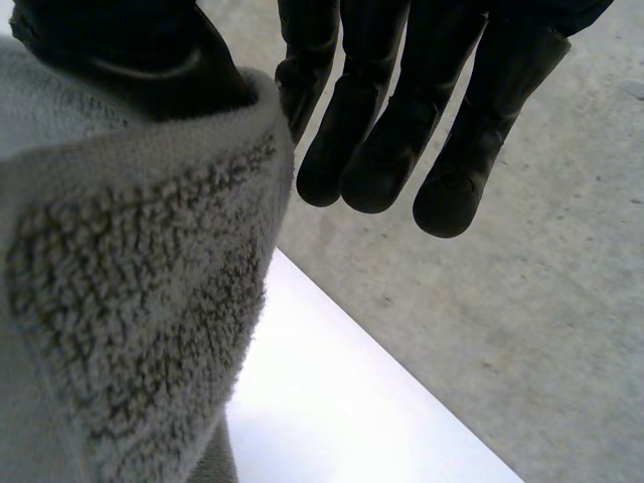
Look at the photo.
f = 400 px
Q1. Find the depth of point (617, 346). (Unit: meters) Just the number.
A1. 0.588

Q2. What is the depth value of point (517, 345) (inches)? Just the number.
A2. 25.6

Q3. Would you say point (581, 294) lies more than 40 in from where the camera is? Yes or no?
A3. No

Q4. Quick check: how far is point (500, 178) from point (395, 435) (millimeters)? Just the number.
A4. 439

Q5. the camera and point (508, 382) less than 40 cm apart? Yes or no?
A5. No

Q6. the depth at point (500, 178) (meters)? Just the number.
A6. 0.654

